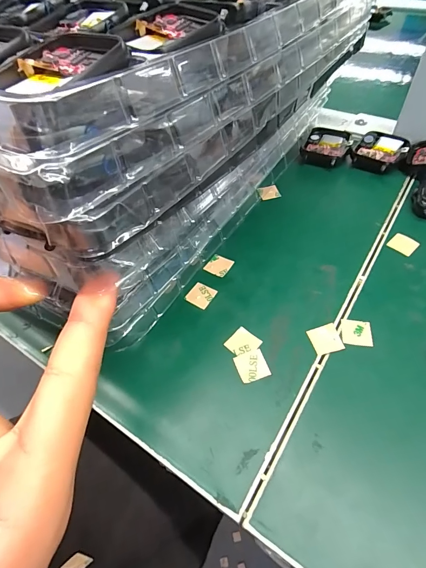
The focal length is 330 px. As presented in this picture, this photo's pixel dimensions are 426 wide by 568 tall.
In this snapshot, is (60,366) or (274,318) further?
(274,318)

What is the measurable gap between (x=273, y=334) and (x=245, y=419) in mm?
48

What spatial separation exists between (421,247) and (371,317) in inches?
2.75

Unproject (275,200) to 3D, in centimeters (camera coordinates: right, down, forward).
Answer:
(4.9, -6.5, 25.6)

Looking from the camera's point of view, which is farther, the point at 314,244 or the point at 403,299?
the point at 314,244

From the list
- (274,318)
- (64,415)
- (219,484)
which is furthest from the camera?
(274,318)

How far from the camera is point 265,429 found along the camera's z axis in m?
0.152

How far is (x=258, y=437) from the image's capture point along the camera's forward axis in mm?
150

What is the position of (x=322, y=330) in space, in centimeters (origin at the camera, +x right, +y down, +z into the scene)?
(6.0, 2.6, 18.0)

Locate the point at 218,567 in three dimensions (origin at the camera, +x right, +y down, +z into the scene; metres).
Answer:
(0.011, 0.588, 0.681)

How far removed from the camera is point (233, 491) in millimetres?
138

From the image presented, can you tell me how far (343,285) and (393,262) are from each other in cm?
4.1

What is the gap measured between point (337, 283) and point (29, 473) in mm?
176

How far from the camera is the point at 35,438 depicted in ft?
0.335

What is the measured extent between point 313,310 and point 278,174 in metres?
0.132

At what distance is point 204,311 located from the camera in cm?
19.5

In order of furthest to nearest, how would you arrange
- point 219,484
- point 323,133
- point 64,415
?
point 323,133
point 219,484
point 64,415

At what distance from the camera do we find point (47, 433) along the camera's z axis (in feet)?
0.339

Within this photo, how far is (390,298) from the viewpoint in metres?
0.192

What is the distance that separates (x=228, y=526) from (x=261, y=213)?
76.2 cm

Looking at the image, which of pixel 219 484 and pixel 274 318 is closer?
pixel 219 484

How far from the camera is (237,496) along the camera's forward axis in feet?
0.447

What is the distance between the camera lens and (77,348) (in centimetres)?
11.5
